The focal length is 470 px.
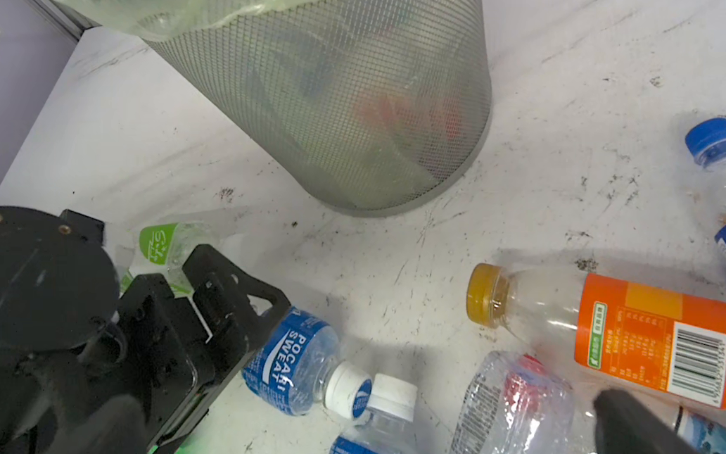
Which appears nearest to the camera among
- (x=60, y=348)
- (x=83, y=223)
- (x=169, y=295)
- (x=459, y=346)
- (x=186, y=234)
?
(x=60, y=348)

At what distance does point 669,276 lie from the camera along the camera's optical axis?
337 millimetres

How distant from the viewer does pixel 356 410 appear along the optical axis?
0.343 m

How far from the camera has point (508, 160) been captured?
40.9 centimetres

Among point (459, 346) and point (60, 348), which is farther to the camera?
point (459, 346)

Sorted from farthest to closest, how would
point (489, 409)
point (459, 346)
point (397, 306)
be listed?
point (397, 306) > point (459, 346) > point (489, 409)

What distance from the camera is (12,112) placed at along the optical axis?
71.7 cm

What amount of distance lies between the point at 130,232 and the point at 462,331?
14.96 inches

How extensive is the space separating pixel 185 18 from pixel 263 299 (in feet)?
0.656

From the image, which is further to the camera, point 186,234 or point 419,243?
point 186,234

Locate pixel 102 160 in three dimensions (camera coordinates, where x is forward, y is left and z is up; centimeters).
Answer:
(61.5, 34.0, 8.4)

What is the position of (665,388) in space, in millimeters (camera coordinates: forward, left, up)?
(277, -166, -81)

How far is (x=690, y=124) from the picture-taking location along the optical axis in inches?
14.40

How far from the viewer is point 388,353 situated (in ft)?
1.273

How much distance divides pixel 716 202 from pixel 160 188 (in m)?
0.530

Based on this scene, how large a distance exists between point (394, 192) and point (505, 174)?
0.323 feet

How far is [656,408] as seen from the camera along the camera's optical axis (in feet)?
0.945

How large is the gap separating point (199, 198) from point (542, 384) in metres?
0.392

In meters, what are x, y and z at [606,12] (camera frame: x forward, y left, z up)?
(0.428, -0.234, 0.192)

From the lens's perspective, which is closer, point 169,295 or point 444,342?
point 169,295

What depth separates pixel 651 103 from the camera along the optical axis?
38.3cm

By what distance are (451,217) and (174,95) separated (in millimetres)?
416

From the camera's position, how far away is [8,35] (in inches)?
27.59
